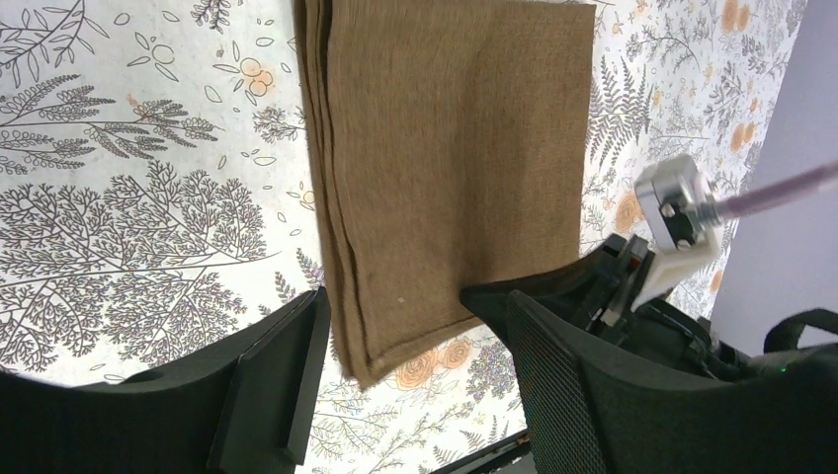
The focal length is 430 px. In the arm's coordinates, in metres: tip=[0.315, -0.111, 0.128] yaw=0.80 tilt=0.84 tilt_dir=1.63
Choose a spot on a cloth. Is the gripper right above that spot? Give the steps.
Cloth: at (449, 163)
Going straight down, the gripper lands at: (292, 227)
Offset right in the picture ≈ 0.111 m
Offset up in the picture ≈ 0.029 m
Picture right, in the arm's axes = (cos(yaw), sin(yaw)) = (cos(0.80), sin(0.80)) = (0.697, 0.717)
Picture up, in the arm's axes = (-sin(yaw), cos(yaw)) = (-0.717, 0.697)
Move = offset right * picture right + offset up * picture up = 0.111 * (0.697, 0.717) + 0.029 * (-0.717, 0.697) = (0.057, 0.100) m
New position = tip + move = (0.315, -0.111) + (0.057, 0.100) = (0.372, -0.011) m
Length of the move = sqrt(0.057^2 + 0.100^2) = 0.115 m
Lined up (within 0.02 m)? 0.115 >= 0.02, so no
